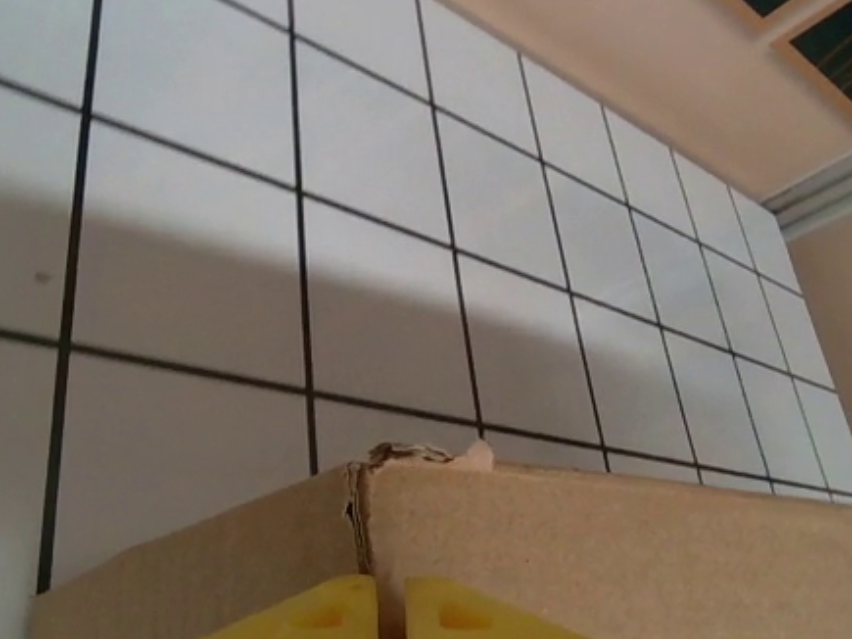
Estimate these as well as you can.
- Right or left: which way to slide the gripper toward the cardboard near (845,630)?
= right
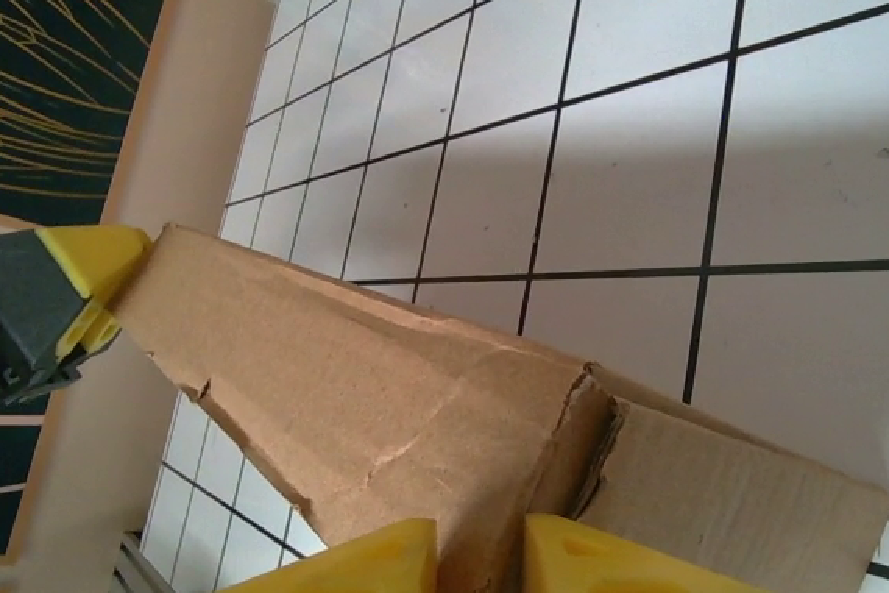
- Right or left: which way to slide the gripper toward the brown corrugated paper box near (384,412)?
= left
